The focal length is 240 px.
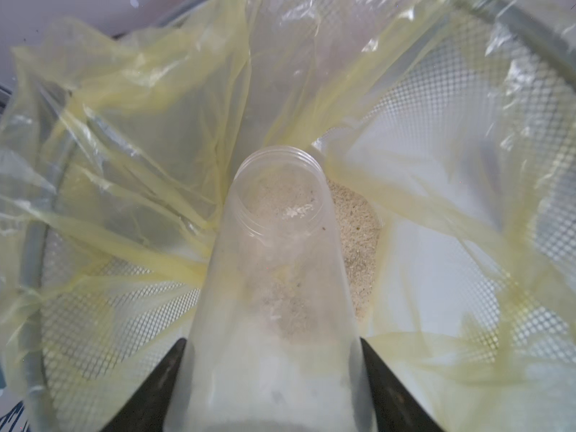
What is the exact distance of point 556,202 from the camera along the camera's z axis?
0.374 feet

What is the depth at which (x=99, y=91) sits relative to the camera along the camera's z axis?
0.301 feet

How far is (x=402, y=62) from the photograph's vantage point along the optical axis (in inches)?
5.32

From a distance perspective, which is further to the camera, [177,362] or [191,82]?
[191,82]

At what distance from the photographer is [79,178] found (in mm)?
114

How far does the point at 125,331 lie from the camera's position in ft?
0.46

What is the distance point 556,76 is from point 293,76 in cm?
11.8

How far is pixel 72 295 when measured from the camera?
11.7cm

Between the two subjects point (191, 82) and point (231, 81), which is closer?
point (191, 82)

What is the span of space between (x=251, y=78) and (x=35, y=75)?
4.13 inches

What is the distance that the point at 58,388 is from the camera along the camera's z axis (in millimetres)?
103

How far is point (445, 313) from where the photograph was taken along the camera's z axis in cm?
17.8

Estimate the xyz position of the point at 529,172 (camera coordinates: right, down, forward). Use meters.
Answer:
(0.107, -0.018, 0.116)

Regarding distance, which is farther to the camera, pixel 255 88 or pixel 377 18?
pixel 255 88

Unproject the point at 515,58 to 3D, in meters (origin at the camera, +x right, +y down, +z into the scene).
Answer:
(0.094, -0.062, 0.108)

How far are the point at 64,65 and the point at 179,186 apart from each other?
0.280 ft

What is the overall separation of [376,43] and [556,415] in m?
0.18

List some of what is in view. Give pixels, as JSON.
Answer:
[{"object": "slim jar", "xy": [277, 262]}]
